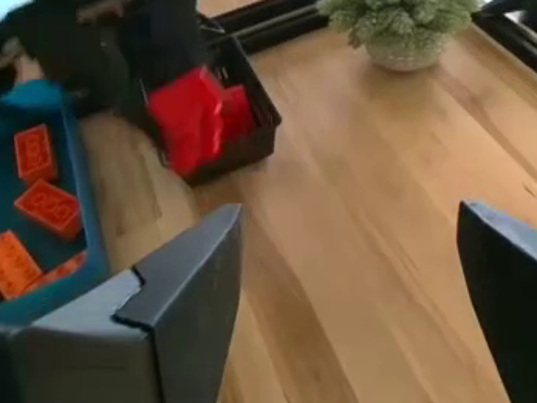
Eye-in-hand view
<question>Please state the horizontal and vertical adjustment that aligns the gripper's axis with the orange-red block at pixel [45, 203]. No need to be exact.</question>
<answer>It's 25 cm left and 16 cm down.</answer>
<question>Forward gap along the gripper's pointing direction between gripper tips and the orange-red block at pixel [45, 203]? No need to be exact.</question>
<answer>The orange-red block at pixel [45, 203]: 31 cm.</answer>
